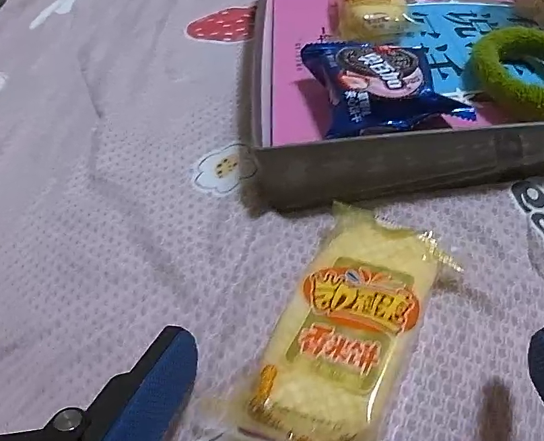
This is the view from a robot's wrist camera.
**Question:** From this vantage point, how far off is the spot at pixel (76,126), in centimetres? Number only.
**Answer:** 23.5

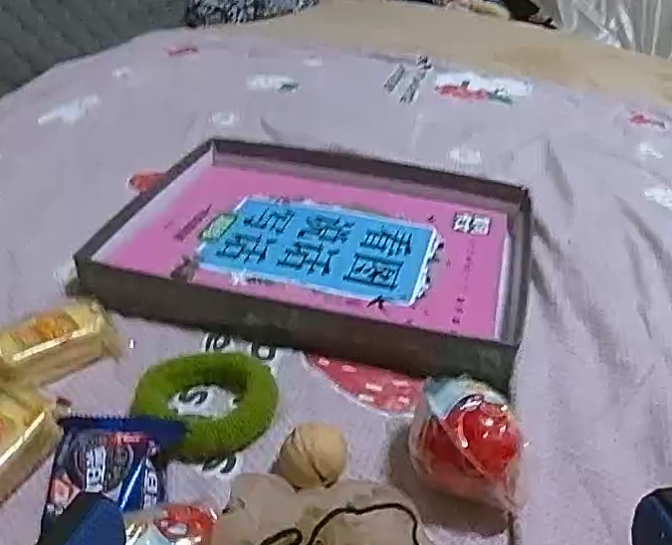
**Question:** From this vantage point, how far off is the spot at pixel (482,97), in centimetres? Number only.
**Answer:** 81.1

